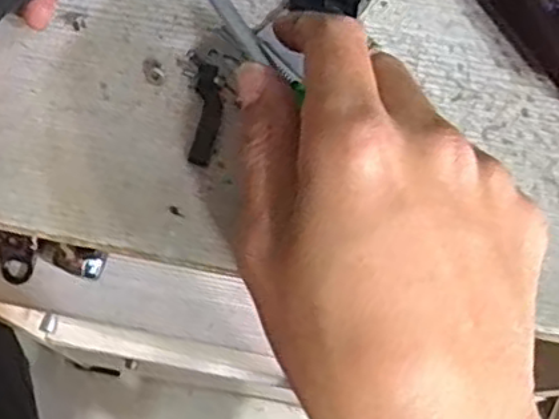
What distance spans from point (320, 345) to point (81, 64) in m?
0.17

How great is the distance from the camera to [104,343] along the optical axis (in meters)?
0.82

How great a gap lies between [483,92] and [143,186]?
148 mm

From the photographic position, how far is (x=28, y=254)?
54.5 centimetres

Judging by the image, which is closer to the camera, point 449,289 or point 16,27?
point 449,289

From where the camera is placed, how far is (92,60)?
1.056 ft

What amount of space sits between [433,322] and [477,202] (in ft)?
0.13

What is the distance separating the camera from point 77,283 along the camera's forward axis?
569mm

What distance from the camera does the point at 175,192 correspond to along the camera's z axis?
30.8 centimetres

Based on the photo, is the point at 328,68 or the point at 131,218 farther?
the point at 131,218

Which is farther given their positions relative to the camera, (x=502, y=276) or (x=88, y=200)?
(x=88, y=200)

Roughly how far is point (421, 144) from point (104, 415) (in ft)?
3.35

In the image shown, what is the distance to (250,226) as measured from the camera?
0.801ft

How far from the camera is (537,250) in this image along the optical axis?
0.25 metres

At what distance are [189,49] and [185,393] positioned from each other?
906 mm

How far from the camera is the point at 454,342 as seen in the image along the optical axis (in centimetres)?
21.3

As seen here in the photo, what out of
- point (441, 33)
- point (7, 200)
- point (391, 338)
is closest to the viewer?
point (391, 338)

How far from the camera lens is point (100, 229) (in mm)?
304

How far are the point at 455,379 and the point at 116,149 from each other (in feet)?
0.55

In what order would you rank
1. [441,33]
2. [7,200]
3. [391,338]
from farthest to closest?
[441,33] → [7,200] → [391,338]

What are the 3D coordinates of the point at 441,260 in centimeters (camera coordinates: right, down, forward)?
(4.4, 1.4, 21.7)

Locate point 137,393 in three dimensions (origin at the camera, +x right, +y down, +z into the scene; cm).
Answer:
(-21.2, 27.3, 115.4)

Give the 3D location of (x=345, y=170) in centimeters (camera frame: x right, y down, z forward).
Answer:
(1.8, -1.1, 21.7)
